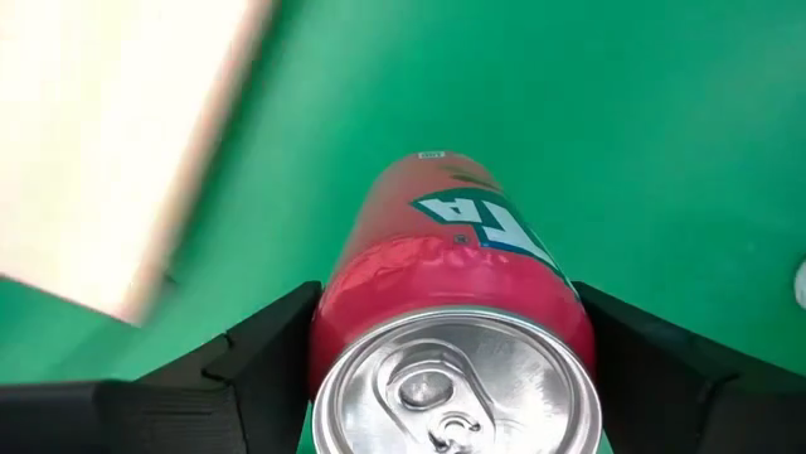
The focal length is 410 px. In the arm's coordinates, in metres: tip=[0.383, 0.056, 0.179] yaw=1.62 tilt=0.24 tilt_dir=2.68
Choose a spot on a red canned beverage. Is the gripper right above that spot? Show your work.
Red canned beverage: pixel (448, 273)
Going straight down, the gripper lands at: (444, 303)
Error right in the picture ≈ -0.006 m
Error up in the picture ≈ 0.016 m
Picture right, in the arm's axes = (cos(yaw), sin(yaw)) = (cos(1.62), sin(1.62)) = (-0.049, 0.999)
Picture up, in the arm's axes = (-sin(yaw), cos(yaw)) = (-0.999, -0.049)
Move = error right × picture right + error up × picture up = -0.006 × (-0.049, 0.999) + 0.016 × (-0.999, -0.049) = (-0.016, -0.007) m
Target = tip + move = (0.383, 0.056) + (-0.016, -0.007) = (0.367, 0.049) m
Distance to move = √((-0.016)² + (-0.007)²) = 0.017 m
Lined up (within 0.02 m)? 0.017 < 0.02, so yes
